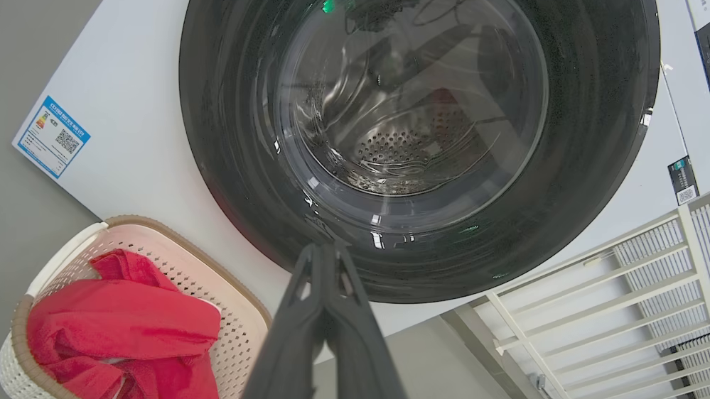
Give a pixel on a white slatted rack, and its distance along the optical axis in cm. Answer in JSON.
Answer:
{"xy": [662, 327], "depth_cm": 110.4}

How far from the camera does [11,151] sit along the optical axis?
0.376 metres

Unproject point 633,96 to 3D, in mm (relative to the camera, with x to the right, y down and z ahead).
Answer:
(247, -91, 312)

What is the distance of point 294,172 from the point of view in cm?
40.4

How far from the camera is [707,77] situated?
1.096ft

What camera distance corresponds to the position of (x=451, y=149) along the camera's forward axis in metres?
0.402

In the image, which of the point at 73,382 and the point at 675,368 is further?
the point at 675,368

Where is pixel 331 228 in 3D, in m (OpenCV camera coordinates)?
(-0.028, 0.034, 0.412)

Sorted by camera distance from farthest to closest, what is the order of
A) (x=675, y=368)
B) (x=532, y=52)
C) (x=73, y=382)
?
1. (x=675, y=368)
2. (x=532, y=52)
3. (x=73, y=382)

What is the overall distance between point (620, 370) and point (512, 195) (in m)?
1.161

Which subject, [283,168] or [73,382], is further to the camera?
[283,168]

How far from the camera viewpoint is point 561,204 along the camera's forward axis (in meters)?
0.365

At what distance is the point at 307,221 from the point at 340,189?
0.060m

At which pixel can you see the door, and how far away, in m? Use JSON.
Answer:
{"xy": [420, 121], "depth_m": 0.391}

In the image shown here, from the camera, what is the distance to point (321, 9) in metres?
0.310

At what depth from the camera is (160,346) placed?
1.077ft

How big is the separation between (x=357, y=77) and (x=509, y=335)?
1.041 metres

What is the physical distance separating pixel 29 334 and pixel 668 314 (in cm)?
145.6

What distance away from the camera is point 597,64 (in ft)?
1.025
